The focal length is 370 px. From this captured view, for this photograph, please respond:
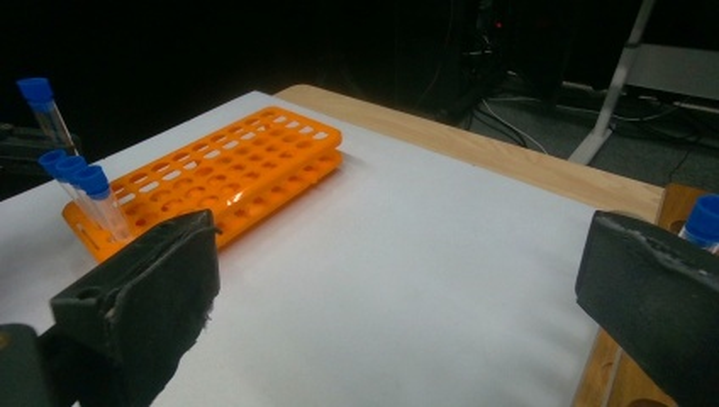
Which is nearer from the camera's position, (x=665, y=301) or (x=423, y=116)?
(x=665, y=301)

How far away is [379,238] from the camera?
332 millimetres

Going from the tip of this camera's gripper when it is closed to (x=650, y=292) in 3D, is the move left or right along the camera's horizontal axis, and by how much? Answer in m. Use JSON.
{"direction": "right", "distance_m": 0.045}

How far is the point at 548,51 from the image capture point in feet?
5.01

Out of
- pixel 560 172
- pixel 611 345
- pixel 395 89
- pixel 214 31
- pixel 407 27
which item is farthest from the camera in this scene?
pixel 395 89

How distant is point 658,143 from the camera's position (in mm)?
1486

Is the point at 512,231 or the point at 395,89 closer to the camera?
the point at 512,231

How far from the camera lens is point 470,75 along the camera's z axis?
1731 mm

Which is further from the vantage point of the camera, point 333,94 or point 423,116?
point 423,116

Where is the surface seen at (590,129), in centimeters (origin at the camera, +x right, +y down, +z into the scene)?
(103.6, -33.0, 162.4)

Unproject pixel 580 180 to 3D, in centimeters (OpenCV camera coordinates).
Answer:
(24.6, -2.6, 40.4)

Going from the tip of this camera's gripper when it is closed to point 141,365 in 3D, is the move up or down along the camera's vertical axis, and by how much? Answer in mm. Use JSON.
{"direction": "down", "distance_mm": 18}

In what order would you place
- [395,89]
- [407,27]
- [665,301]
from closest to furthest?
[665,301] < [407,27] < [395,89]

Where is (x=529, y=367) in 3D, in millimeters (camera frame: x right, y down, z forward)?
(110, 104, 233)

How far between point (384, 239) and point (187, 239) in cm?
26.9

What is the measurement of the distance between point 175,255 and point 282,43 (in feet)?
5.09

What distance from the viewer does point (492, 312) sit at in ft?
0.87

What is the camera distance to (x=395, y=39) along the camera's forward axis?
1459 millimetres

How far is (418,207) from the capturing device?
1.182 feet

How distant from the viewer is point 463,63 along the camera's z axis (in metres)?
1.64

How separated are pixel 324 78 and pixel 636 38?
1.17m

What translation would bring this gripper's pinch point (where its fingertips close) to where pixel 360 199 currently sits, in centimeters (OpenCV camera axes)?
(-0.7, -1.3, 26.4)

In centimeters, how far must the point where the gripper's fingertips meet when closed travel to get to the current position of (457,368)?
16.7

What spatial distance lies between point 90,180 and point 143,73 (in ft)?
3.17

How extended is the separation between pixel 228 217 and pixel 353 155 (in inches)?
6.80

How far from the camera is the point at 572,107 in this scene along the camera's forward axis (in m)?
1.79

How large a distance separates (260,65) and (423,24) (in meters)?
0.64
